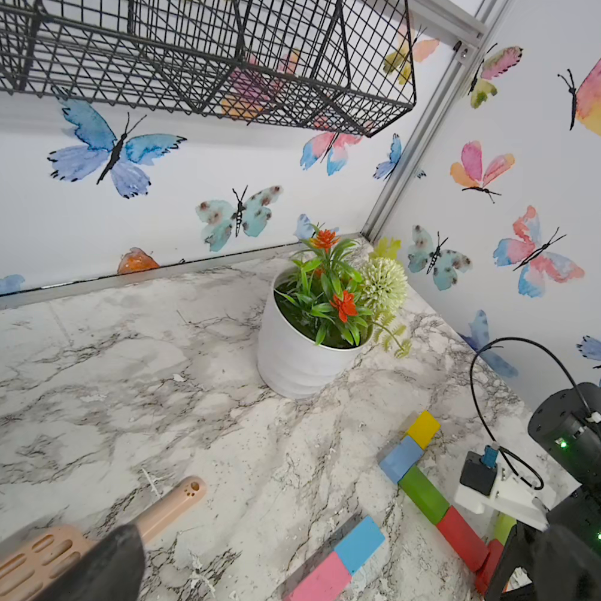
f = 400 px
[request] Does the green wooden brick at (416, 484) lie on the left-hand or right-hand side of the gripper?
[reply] For the green wooden brick at (416, 484), it's right.
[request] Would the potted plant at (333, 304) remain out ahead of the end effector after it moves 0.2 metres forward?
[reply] Yes.
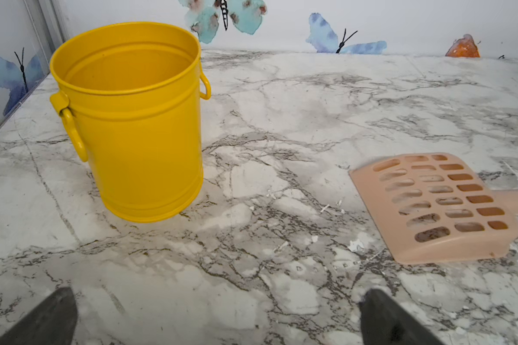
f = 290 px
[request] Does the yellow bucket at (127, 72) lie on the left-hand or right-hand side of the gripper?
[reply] For the yellow bucket at (127, 72), it's left.
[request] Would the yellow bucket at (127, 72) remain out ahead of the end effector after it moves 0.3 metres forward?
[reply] No.
